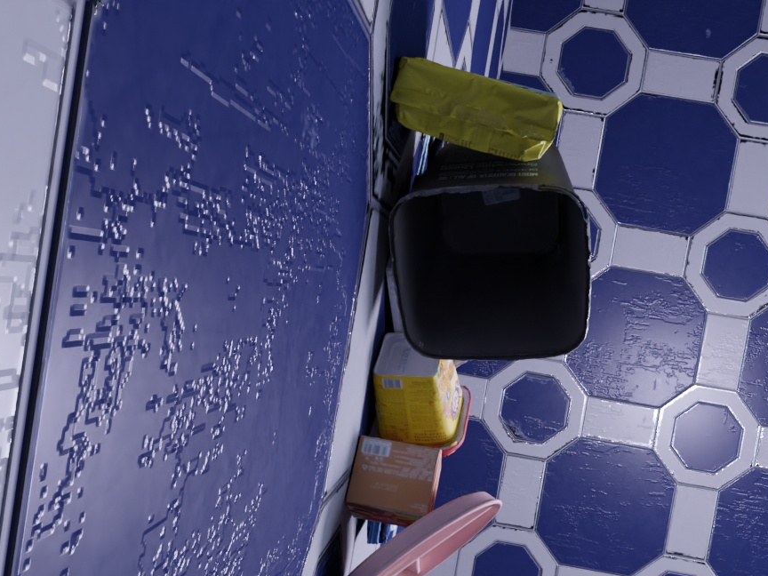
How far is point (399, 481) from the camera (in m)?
0.891
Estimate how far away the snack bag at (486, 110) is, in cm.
83.8
